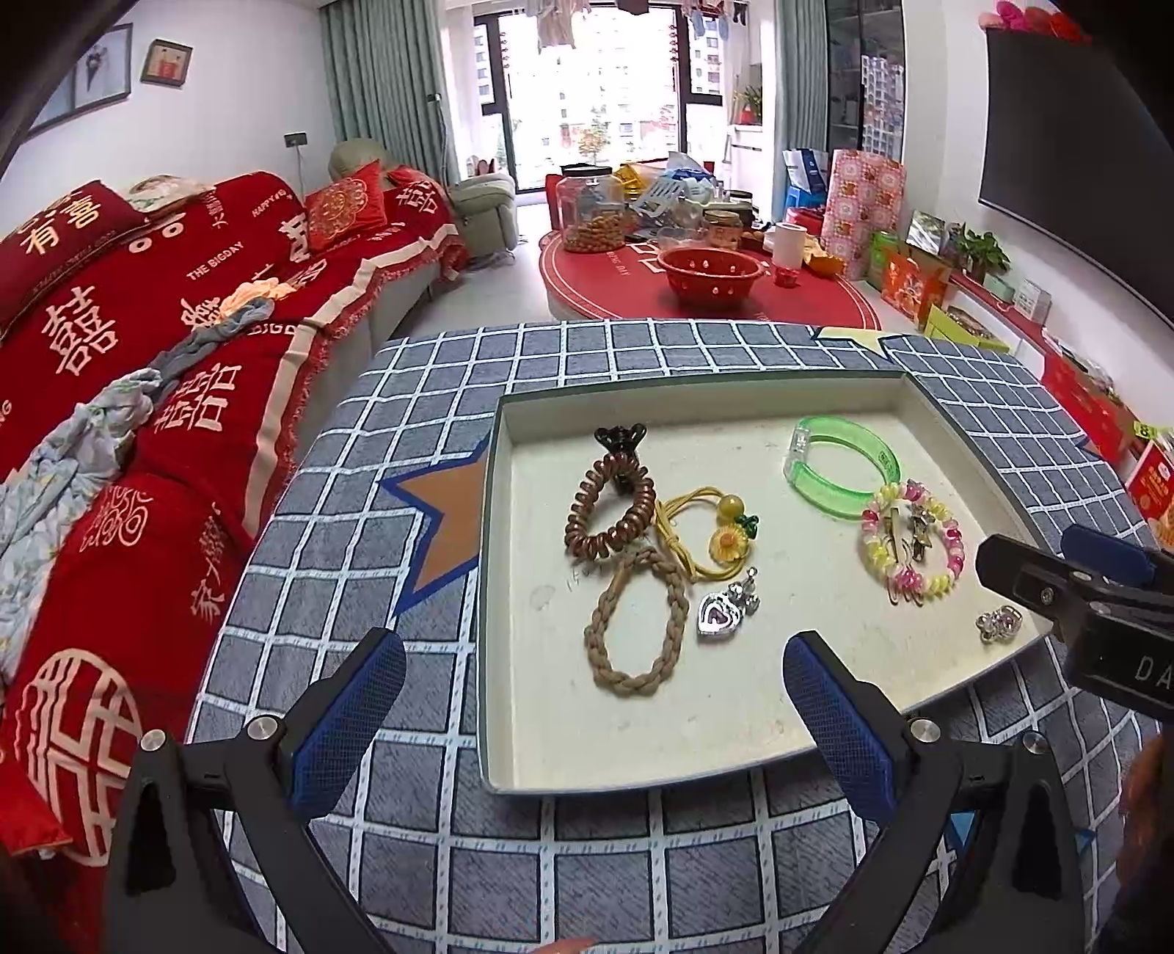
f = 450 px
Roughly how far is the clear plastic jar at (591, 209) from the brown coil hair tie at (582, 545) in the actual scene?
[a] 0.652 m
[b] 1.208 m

b

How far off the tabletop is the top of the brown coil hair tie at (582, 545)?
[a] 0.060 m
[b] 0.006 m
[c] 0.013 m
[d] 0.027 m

d

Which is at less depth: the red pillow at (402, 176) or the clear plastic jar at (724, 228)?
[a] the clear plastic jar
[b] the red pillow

a

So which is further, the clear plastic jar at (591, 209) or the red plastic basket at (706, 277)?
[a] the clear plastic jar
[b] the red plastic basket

a

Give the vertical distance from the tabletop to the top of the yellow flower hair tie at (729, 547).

0.017 m

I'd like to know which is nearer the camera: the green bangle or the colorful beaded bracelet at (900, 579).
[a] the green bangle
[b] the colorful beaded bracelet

b

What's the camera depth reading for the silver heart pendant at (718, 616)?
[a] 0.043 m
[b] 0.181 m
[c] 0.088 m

b

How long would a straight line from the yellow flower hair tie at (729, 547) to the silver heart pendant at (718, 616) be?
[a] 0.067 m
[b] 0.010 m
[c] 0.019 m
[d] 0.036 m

d

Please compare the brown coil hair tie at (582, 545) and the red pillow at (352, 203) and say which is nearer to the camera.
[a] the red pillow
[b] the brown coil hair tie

b

